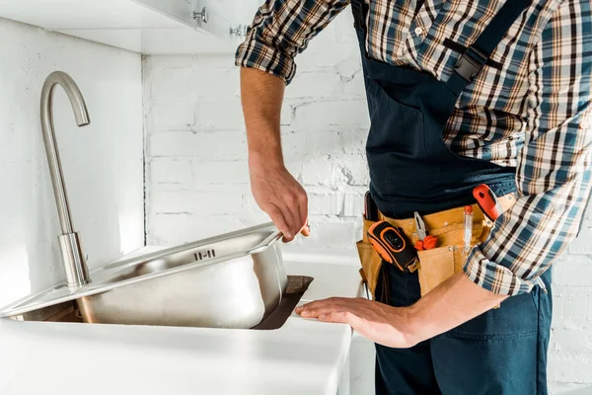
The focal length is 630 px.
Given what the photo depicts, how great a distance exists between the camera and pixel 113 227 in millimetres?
1705

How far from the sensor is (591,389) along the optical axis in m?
1.80

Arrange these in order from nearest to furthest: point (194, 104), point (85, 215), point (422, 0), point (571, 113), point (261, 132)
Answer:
1. point (571, 113)
2. point (422, 0)
3. point (261, 132)
4. point (85, 215)
5. point (194, 104)

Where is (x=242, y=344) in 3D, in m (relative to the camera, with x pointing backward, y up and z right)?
(-1.02, -0.24, -0.09)

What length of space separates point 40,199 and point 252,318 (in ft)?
1.77

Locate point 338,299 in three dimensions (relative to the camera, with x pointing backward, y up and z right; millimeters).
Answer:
(-1098, -179, 75)

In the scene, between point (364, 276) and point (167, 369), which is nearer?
point (167, 369)

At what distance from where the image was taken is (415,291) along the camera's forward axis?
119cm

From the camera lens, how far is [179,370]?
0.92 metres

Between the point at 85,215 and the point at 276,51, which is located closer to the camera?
the point at 276,51

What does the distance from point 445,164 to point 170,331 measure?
56 cm

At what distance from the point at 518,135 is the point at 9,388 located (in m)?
0.88

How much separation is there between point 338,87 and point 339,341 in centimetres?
91

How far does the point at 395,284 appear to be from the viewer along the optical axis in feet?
4.06

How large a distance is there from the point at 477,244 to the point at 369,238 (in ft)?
0.85

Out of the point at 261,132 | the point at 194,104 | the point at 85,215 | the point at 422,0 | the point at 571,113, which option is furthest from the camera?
the point at 194,104

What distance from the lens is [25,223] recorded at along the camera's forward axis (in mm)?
1287

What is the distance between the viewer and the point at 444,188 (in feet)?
3.63

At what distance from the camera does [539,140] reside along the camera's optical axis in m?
0.88

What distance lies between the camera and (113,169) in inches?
66.8

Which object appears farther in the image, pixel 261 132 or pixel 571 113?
pixel 261 132

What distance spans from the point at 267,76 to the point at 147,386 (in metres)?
0.69

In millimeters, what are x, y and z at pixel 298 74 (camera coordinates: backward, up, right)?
(-1766, 346, 7)
